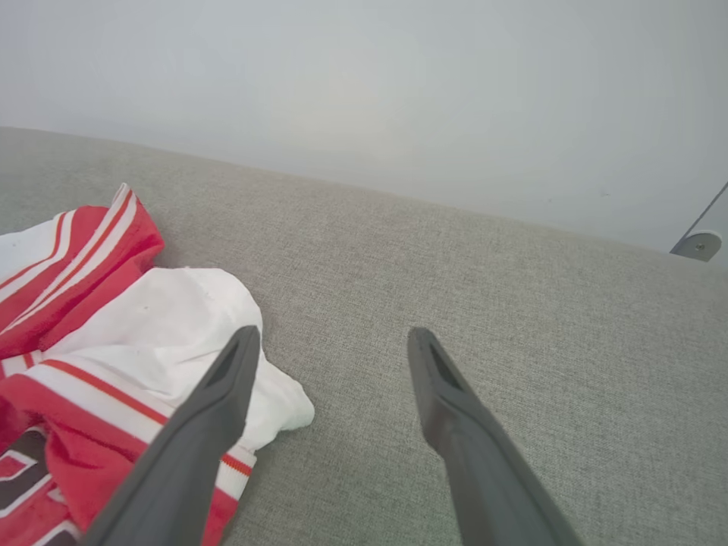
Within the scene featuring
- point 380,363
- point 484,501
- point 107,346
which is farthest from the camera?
point 380,363

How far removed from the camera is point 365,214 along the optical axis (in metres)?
0.306

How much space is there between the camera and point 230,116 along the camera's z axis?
1.548ft

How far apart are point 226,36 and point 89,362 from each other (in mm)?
398

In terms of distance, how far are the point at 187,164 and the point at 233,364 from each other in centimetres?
32.7

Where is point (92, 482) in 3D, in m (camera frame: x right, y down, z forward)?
(-0.095, 0.073, 0.120)

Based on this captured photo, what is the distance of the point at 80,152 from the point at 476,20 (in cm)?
41.5

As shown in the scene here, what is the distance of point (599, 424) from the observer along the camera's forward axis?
198 millimetres

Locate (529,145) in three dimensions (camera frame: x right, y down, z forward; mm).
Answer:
(175, -135, 412)

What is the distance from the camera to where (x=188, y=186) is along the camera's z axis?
32.1cm

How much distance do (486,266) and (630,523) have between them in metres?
0.156

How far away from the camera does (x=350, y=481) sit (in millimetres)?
170

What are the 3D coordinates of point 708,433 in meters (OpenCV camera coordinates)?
(0.177, 0.082, 0.201)

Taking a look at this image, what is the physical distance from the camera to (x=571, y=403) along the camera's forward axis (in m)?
0.204

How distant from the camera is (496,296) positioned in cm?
25.0

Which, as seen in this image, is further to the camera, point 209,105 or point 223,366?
point 209,105

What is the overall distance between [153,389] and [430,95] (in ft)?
1.241

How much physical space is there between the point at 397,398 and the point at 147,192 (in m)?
0.275

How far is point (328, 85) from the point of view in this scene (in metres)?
0.416

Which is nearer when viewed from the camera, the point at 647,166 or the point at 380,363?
the point at 380,363

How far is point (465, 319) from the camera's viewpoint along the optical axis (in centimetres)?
23.5

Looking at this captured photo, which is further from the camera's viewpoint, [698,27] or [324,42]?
[324,42]

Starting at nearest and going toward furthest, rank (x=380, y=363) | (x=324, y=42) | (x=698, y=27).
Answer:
(x=380, y=363) → (x=698, y=27) → (x=324, y=42)
